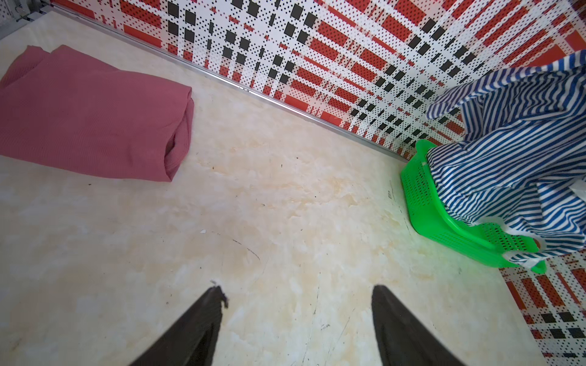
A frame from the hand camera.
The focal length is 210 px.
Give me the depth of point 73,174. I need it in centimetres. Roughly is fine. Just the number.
25
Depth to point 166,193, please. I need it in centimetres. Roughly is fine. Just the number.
29
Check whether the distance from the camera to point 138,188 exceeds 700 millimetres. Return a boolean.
false
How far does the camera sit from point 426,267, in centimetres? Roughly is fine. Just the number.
45
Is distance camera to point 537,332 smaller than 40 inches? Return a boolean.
true
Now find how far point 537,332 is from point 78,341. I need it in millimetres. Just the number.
907
